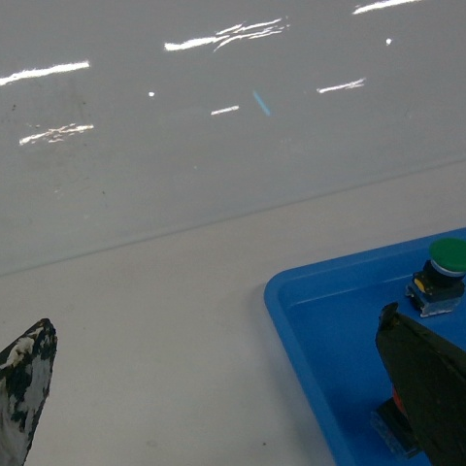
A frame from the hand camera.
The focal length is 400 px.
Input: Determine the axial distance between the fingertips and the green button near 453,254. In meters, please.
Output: 0.203 meters
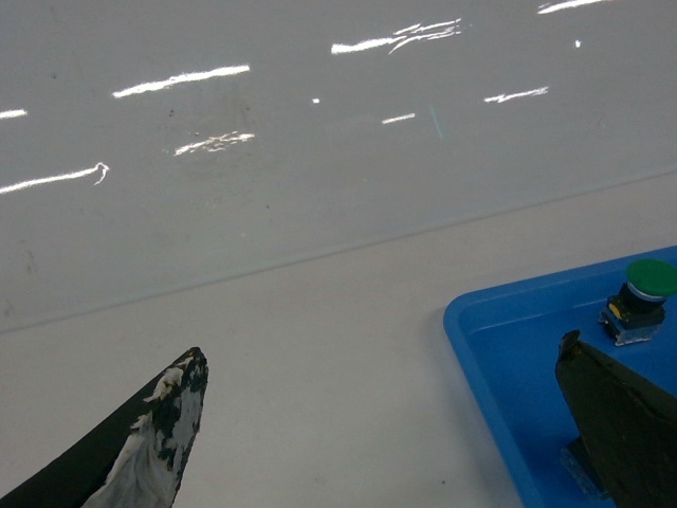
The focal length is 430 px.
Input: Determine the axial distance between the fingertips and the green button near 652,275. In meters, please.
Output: 0.201 meters
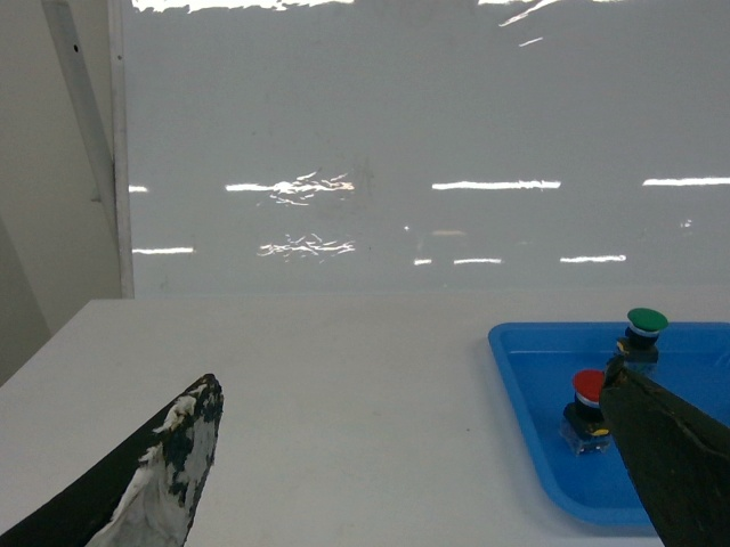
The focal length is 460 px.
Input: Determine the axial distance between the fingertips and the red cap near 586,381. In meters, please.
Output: 0.224 meters
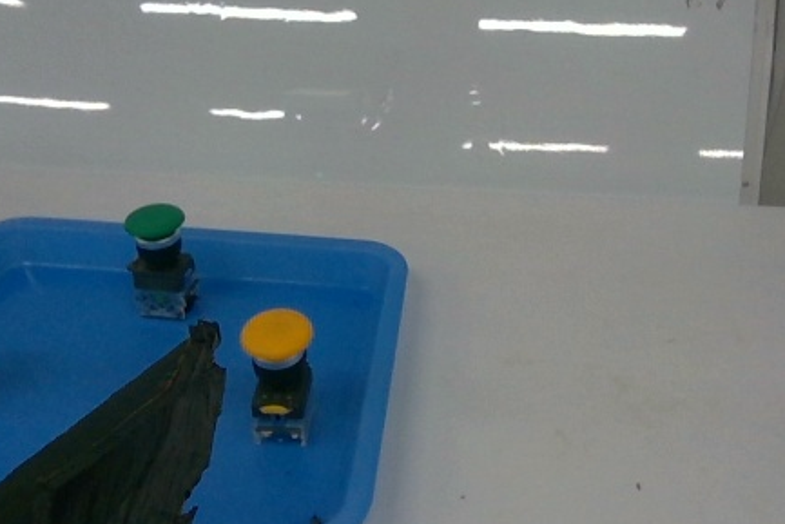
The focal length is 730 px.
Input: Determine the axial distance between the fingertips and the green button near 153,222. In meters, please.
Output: 0.326 meters
